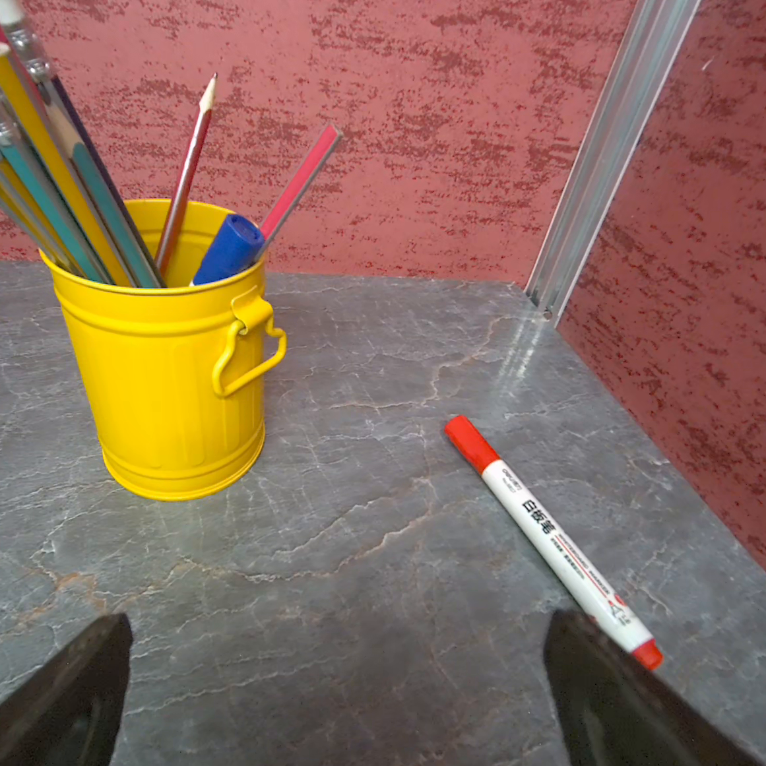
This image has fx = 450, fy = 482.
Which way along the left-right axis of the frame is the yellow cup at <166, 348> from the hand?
Left.
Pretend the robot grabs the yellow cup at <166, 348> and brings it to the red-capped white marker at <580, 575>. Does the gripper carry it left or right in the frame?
Right.
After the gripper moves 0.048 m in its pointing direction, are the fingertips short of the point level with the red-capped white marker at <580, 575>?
Yes.
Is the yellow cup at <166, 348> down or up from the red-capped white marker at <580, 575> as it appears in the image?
Up.
